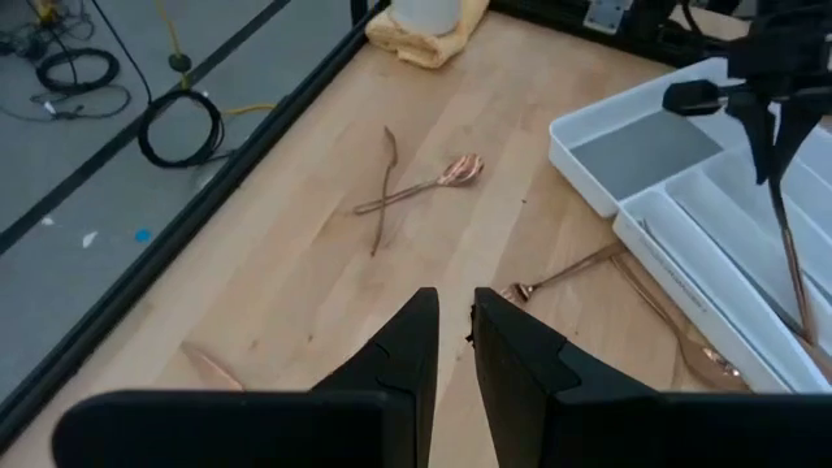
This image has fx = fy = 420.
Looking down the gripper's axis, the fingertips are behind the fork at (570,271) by 31 cm.
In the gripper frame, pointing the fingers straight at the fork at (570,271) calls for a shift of 15 cm to the right and 13 cm down.
